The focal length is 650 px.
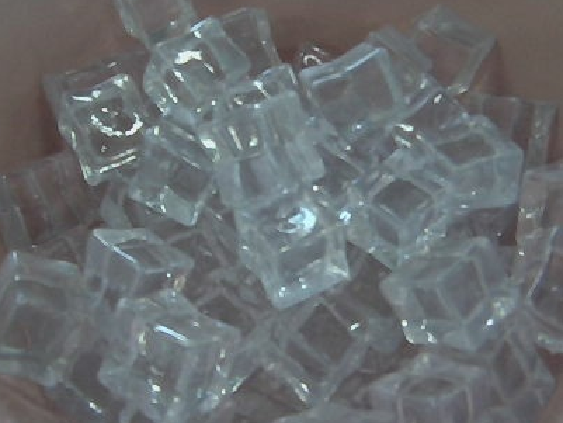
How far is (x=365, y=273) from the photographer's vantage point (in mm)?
178

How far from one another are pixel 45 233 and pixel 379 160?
3.91 inches

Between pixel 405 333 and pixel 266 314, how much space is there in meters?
0.04

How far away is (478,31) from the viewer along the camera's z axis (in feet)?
0.69

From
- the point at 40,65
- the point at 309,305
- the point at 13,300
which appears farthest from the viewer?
the point at 40,65

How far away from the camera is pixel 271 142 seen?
0.574 ft

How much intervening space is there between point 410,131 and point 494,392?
76mm

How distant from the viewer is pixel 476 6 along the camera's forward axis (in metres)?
0.21

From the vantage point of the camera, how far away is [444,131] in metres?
0.19

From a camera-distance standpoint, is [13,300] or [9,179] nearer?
[13,300]

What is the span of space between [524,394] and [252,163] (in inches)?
3.49

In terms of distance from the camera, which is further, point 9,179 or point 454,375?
point 9,179

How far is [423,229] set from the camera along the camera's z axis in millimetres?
175

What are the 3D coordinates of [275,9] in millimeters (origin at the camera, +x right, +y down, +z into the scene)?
(-2, -70, 226)

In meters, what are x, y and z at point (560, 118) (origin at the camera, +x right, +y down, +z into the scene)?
(0.084, -0.028, 0.200)

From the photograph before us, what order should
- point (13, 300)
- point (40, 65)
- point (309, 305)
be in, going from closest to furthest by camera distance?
point (13, 300) → point (309, 305) → point (40, 65)

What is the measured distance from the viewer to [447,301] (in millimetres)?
162

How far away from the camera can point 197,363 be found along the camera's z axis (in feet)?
0.48

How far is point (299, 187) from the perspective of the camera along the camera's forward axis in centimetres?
17.5

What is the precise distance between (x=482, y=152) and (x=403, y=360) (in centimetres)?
6.2

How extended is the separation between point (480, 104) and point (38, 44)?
0.455 feet

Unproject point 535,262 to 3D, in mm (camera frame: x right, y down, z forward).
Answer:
(65, 13, 171)

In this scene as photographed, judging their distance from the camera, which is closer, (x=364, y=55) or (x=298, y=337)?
(x=298, y=337)
